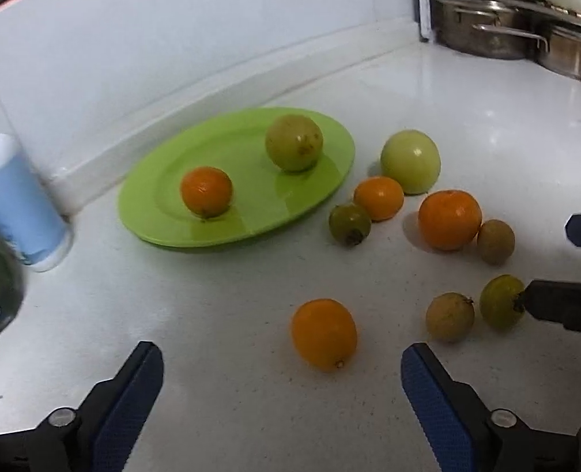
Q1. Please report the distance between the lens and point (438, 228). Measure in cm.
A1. 20.5 centimeters, roughly.

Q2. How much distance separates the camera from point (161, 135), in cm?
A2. The camera is 38.5 centimeters from point (161, 135).

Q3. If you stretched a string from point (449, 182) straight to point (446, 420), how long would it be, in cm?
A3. ~23.9 centimeters

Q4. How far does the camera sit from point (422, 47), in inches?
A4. About 23.8 inches.

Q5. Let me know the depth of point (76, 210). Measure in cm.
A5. It's roughly 34.7 centimeters from the lens.

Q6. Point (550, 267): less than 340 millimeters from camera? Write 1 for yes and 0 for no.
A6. 1

